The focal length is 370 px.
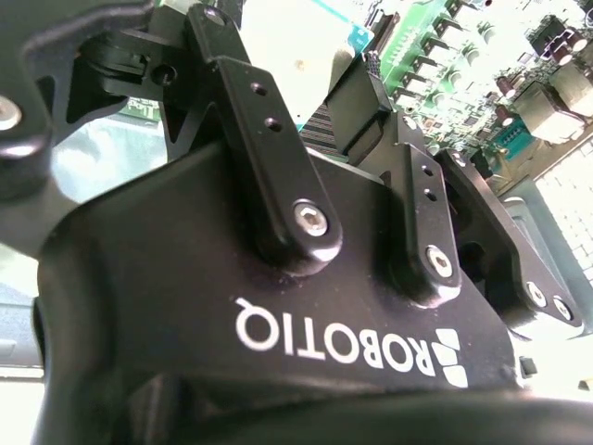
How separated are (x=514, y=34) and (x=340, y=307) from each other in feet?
0.63

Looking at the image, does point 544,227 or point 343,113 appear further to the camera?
point 544,227

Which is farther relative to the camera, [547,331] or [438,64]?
[438,64]

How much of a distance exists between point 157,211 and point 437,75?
19.2 cm

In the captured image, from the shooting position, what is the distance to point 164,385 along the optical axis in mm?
50

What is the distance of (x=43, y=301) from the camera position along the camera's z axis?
0.06 m

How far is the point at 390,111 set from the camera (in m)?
0.14

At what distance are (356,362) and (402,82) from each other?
0.601ft

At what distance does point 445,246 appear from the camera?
9.1cm

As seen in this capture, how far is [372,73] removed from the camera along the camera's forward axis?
15.4cm

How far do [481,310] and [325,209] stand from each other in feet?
0.17

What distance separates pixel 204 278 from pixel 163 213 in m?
0.01

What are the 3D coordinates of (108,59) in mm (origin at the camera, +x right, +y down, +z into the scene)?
(-55, -48, 108)

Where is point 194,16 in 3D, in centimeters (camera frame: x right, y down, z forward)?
(-3.1, -6.3, 11.2)

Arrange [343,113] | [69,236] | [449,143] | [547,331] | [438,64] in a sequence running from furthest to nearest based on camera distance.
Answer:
[449,143], [438,64], [343,113], [547,331], [69,236]

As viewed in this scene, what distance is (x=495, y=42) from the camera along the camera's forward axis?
0.626ft

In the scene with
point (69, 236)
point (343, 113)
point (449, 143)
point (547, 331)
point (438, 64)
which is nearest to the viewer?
point (69, 236)

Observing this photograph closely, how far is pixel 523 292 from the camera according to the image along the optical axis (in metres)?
0.10

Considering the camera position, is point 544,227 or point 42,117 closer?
point 42,117

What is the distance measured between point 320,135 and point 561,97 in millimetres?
138

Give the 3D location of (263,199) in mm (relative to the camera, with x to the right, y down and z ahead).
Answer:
(-6, -4, 72)

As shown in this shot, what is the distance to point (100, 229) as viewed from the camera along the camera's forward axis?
60 mm

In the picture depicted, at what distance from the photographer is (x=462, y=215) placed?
0.13 m
